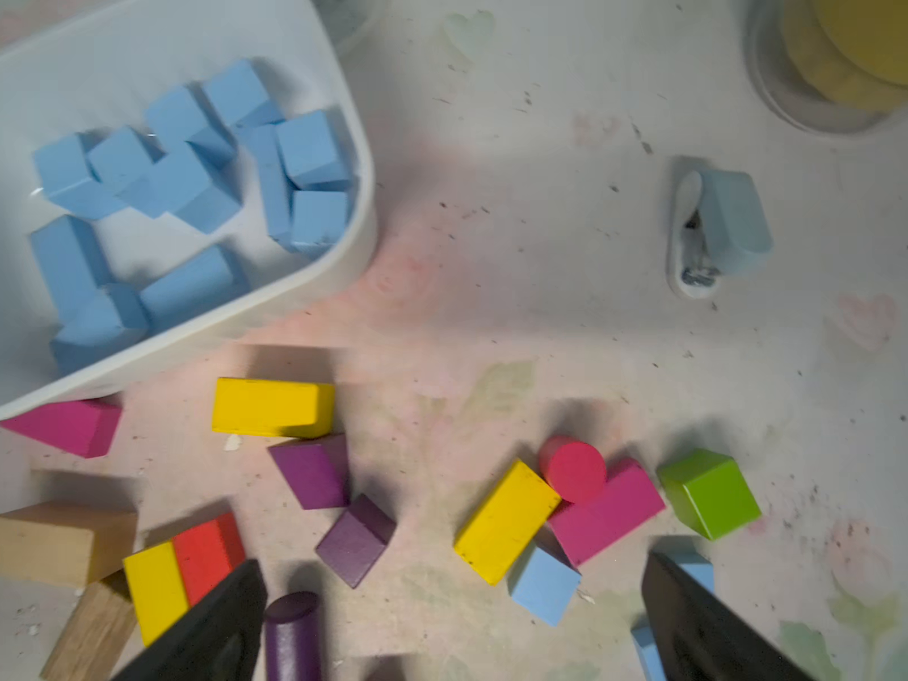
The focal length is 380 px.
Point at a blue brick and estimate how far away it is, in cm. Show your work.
Location: (66, 249)
Endpoints: (54, 219), (87, 301)
Span in the image = sqrt((87 - 54)**2 + (301 - 219)**2) = 88 px
Actual span ~ 5.5 cm
Distance = focal length * actual span / span in the image = 380 * 5.5 / 88 = 23.8 cm
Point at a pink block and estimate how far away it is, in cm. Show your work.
Location: (592, 523)
Endpoints: (559, 541), (650, 480)
Span in the image = sqrt((650 - 559)**2 + (541 - 480)**2) = 110 px
Actual span ~ 5.9 cm
Distance = focal length * actual span / span in the image = 380 * 5.9 / 110 = 20.4 cm
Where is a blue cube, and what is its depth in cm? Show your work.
Location: (74, 188)
Endpoints: (47, 197), (93, 171)
Span in the image = sqrt((93 - 47)**2 + (197 - 171)**2) = 53 px
Actual span ~ 3.1 cm
Distance = focal length * actual span / span in the image = 380 * 3.1 / 53 = 22.2 cm
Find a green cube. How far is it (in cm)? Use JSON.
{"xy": [706, 488], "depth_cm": 19.8}
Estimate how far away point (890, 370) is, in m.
0.227
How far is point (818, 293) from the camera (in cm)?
23.3
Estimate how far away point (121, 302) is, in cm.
22.2
